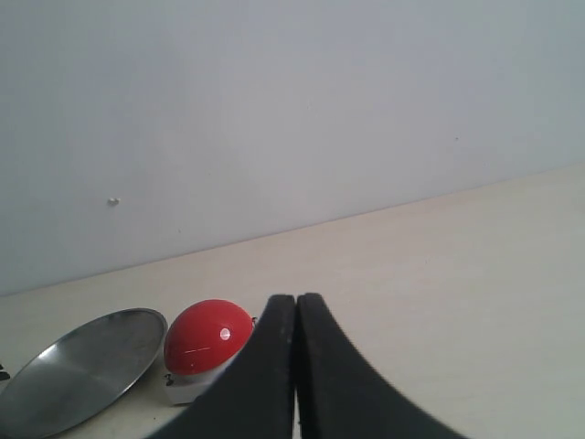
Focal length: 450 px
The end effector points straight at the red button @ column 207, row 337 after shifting 0.078 m to the left and 0.198 m down.
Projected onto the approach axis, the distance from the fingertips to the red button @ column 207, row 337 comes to 0.257 m.
